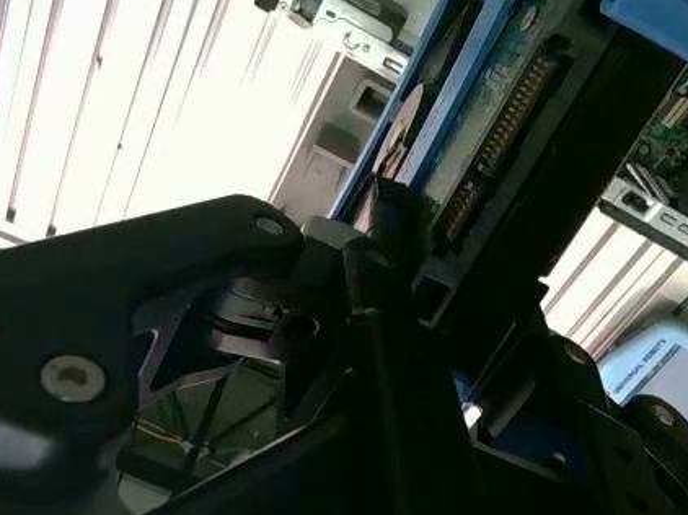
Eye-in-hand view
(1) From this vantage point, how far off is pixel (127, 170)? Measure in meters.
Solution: Approximately 0.63 m.
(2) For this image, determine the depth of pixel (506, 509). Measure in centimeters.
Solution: Approximately 8 cm.
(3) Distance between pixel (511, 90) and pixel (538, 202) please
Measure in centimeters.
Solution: Approximately 2 cm.
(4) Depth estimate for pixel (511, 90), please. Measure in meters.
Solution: Approximately 0.12 m.
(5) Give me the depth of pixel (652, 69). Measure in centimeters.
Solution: Approximately 10 cm.
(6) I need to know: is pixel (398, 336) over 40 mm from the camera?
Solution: Yes.
